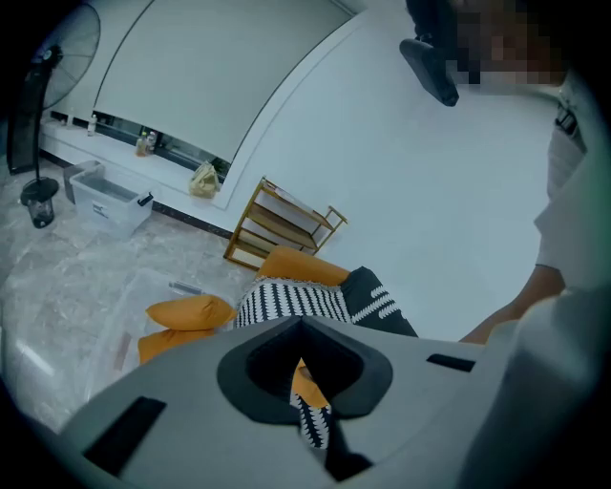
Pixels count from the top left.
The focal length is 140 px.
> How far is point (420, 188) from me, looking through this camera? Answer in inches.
32.2 inches
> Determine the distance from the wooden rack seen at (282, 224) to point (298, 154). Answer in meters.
0.579 meters
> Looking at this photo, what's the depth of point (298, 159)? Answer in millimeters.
1036 millimeters
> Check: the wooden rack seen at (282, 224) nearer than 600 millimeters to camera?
No
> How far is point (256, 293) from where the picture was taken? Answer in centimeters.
66.1 centimeters
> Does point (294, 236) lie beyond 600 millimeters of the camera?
Yes
